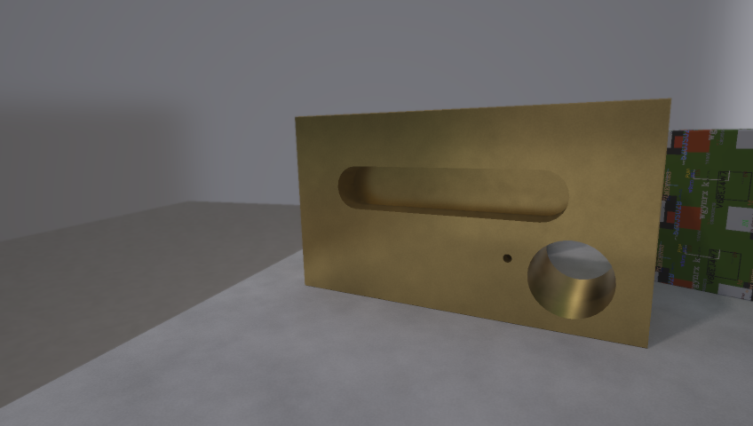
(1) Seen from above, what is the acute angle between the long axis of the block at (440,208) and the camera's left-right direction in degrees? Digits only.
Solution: 29
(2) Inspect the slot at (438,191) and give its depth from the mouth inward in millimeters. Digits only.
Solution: 20
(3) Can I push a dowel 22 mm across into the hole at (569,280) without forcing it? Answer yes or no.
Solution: yes
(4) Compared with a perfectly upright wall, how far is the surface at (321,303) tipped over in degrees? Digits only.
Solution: 90
